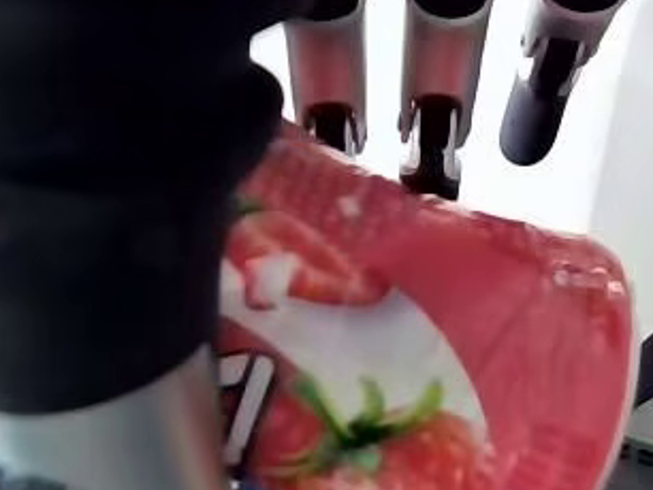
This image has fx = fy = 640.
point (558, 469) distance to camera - 9.8 cm
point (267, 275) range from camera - 9.9 cm
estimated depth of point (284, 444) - 9.8 cm
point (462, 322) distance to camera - 9.9 cm
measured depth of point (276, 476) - 10.0 cm
